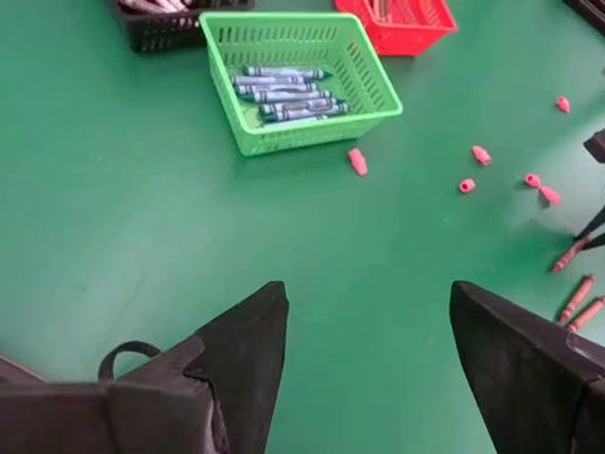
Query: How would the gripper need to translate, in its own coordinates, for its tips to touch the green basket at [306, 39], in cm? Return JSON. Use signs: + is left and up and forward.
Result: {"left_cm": 3.5, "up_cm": 9.4, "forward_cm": 33.0}
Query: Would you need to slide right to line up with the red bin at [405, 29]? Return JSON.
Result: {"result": true}
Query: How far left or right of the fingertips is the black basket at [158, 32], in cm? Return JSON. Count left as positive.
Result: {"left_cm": 15.4}
